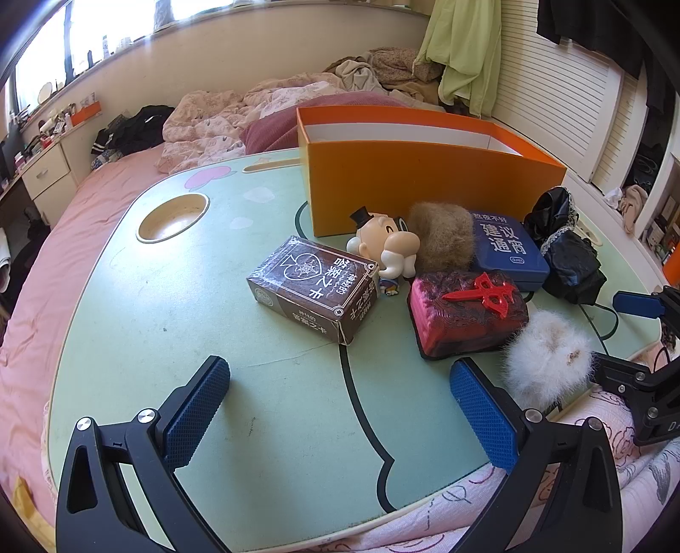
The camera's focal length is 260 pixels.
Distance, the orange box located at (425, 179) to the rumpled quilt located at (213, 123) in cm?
69.2 cm
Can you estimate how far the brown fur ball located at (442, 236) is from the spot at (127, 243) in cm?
24.1 cm
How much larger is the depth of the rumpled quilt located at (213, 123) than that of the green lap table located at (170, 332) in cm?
44.5 cm
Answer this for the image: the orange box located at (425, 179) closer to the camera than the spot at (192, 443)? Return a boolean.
false
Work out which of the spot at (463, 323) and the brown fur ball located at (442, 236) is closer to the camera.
the spot at (463, 323)
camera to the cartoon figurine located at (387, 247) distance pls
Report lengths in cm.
12.5 cm
